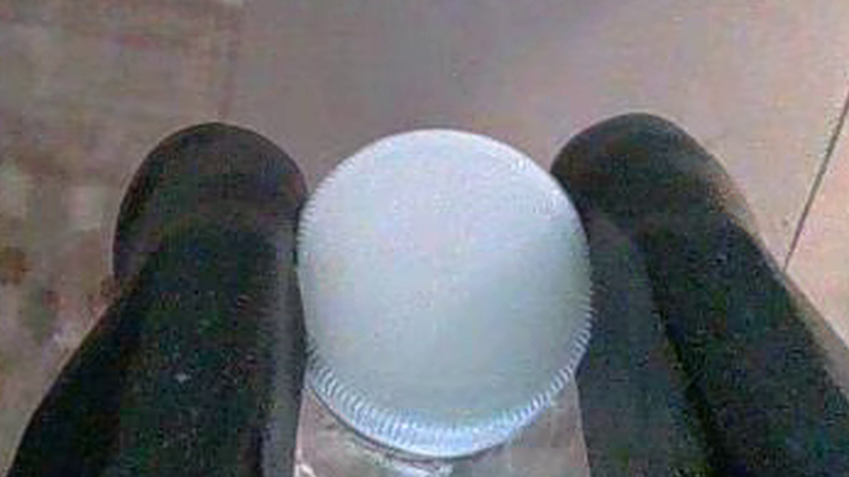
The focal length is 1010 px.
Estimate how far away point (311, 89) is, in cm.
66.7
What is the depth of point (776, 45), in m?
0.64
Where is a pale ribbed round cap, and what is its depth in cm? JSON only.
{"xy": [444, 250], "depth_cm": 8.4}
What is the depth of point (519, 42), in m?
0.65
